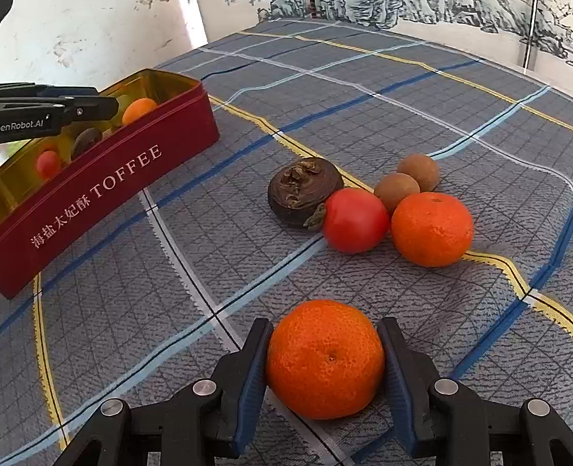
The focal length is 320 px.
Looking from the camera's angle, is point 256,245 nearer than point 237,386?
No

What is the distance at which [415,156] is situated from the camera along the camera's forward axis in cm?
16.6

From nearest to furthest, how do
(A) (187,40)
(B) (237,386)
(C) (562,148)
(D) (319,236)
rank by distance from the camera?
(B) (237,386), (D) (319,236), (C) (562,148), (A) (187,40)

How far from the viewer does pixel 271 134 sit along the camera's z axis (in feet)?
0.796

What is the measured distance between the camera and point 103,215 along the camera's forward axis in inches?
8.41

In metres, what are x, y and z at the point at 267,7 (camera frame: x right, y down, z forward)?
(-0.069, -0.609, 0.710)

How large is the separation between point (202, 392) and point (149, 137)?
0.190 meters

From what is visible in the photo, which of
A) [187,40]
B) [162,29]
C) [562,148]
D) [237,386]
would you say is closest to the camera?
[237,386]

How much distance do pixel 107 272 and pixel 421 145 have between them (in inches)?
8.87

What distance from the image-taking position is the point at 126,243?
190mm

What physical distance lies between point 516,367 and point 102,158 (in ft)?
0.865

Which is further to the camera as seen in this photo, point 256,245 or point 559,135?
point 559,135

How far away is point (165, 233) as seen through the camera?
188mm

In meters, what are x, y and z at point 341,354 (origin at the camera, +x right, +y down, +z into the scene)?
(0.016, 0.036, 0.088)

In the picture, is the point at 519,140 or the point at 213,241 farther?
the point at 519,140

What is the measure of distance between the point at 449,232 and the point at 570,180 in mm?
143

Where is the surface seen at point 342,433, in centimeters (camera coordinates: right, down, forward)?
(1.8, 7.1, 9.6)

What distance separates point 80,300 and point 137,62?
41.79 inches

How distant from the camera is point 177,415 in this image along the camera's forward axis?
0.218 ft

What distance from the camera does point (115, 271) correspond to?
0.174 m

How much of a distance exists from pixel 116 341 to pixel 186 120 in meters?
0.161

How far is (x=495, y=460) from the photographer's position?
0.078 meters

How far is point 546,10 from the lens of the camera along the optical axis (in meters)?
0.299
